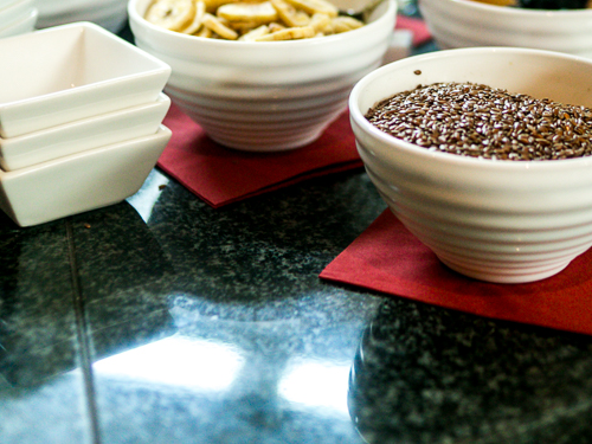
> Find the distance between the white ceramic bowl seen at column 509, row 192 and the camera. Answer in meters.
Approximately 0.620 m.
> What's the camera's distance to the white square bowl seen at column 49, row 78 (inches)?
It's 29.6 in away.
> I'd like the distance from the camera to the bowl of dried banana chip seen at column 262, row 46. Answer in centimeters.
The camera is 73.0 cm from the bowl of dried banana chip seen at column 262, row 46.
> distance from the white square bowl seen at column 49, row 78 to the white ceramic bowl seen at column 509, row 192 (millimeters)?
I get 259 mm.
